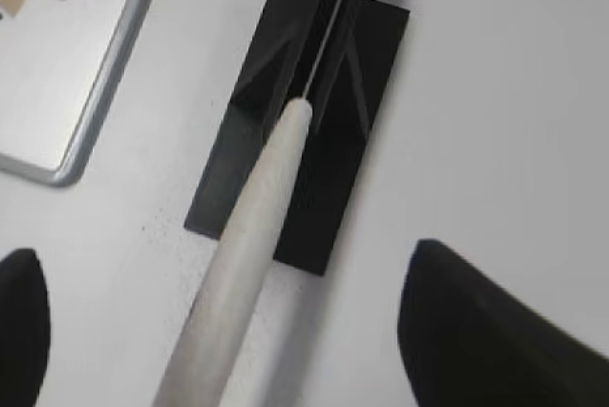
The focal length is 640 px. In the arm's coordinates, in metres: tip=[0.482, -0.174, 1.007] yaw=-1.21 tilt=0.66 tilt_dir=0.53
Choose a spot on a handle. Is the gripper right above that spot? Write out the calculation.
Handle: pixel (231, 306)
Spot straight below the gripper: (256, 302)
Error right in the picture ~ -0.007 m
Error up in the picture ~ -0.002 m
Picture right, in the arm's axes = (cos(yaw), sin(yaw)) = (cos(-1.21), sin(-1.21)) = (0.353, -0.936)
Picture up, in the arm's axes = (-sin(yaw), cos(yaw)) = (0.936, 0.353)
Move = error right * picture right + error up * picture up = -0.007 * (0.353, -0.936) + (-0.002) * (0.936, 0.353) = (-0.004, 0.006) m
Goal = tip + move = (0.482, -0.174) + (-0.004, 0.006) = (0.478, -0.168) m
Length of the move = sqrt((-0.004)**2 + 0.006**2) = 0.007 m
Lined up (within 0.02 m)? 0.007 < 0.02, so yes
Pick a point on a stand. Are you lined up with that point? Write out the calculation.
Stand: pixel (336, 70)
Spot straight below the gripper: (256, 302)
Error right in the picture ~ 0.029 m
Error up in the picture ~ 0.079 m
Picture right, in the arm's axes = (cos(yaw), sin(yaw)) = (cos(-1.21), sin(-1.21)) = (0.353, -0.936)
Picture up, in the arm's axes = (-sin(yaw), cos(yaw)) = (0.936, 0.353)
Move = error right * picture right + error up * picture up = 0.029 * (0.353, -0.936) + 0.079 * (0.936, 0.353) = (0.084, 0.001) m
Goal = tip + move = (0.482, -0.174) + (0.084, 0.001) = (0.566, -0.173) m
Length of the move = sqrt(0.084**2 + 0.001**2) = 0.084 m
Lined up (within 0.02 m)? 0.084 >= 0.02, so no
